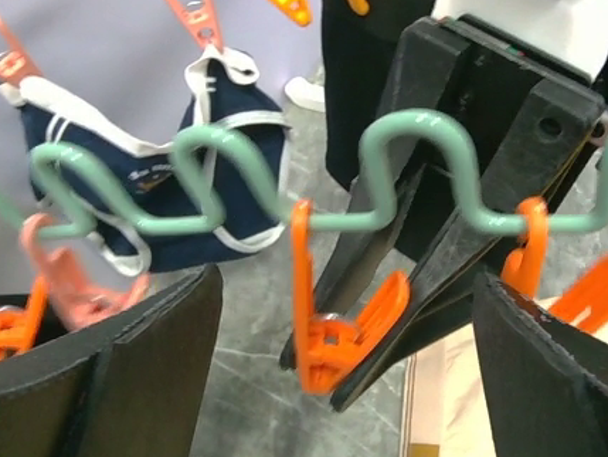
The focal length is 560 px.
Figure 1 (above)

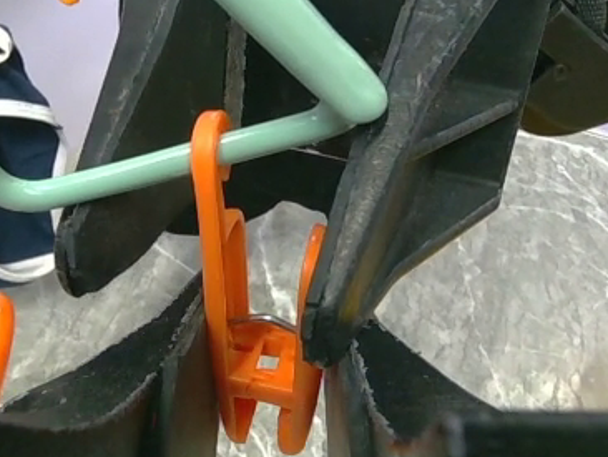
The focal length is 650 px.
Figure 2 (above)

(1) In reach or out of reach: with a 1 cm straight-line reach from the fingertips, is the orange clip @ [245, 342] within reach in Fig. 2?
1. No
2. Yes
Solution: 1
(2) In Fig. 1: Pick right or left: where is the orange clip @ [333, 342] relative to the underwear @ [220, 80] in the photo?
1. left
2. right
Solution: 2
